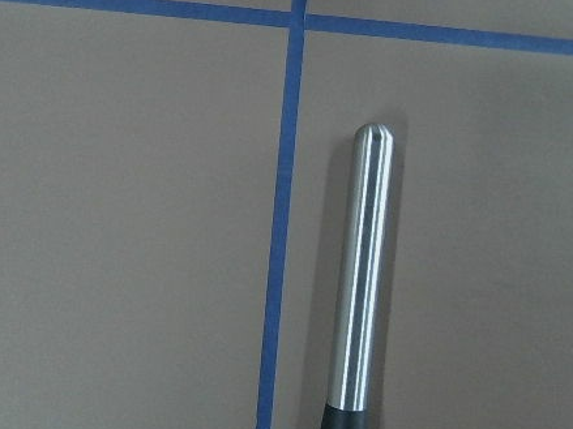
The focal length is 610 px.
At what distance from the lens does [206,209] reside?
0.374 m

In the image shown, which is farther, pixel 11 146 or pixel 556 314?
pixel 556 314

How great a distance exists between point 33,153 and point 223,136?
117 mm

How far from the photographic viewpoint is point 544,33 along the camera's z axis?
0.390 meters

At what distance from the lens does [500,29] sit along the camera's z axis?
15.27 inches

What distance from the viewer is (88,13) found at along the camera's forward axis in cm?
36.4

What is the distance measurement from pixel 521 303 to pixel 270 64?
8.59 inches

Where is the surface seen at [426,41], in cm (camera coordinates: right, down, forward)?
(8.6, -10.7, 38.4)

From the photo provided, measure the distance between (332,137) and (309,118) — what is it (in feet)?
0.060

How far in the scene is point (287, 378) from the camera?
381 millimetres

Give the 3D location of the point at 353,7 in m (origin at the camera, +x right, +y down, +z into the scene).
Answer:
(0.040, -0.127, 0.379)

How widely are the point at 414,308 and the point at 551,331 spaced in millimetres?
90

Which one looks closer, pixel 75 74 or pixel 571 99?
pixel 75 74

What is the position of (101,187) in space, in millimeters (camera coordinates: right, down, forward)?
(-114, -17, 367)

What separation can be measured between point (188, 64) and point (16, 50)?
0.341ft

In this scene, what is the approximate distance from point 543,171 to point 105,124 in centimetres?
27.5

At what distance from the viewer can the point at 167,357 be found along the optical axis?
1.226 ft

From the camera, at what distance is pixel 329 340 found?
15.04 inches

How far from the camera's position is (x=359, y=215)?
37.1 centimetres

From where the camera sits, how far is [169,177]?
371 mm

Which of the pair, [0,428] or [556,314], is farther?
[556,314]
